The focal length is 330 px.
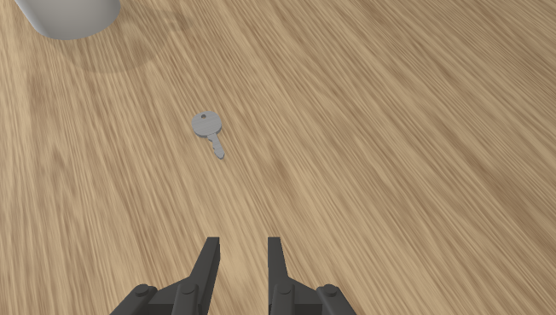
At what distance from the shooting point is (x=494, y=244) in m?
0.216

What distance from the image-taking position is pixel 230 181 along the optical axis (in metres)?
0.227

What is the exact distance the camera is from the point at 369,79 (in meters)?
0.283

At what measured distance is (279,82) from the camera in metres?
0.276

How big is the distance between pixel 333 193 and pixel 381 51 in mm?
153

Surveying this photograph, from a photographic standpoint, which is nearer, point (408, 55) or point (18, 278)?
point (18, 278)

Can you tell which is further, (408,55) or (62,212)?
(408,55)

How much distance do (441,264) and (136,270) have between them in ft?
0.622

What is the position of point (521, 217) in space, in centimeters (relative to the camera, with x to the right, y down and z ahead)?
(16.6, 4.1, 22.7)

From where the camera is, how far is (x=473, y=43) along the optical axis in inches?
12.40

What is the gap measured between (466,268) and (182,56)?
26.7 centimetres

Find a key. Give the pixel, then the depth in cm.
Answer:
(209, 130), 24.3 cm

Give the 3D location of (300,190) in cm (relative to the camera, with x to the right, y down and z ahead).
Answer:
(1.6, 2.3, 22.7)

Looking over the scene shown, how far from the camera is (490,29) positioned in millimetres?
326

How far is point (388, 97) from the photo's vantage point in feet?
0.901

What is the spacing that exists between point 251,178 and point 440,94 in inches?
6.94

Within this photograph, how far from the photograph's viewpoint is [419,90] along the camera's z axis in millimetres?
280
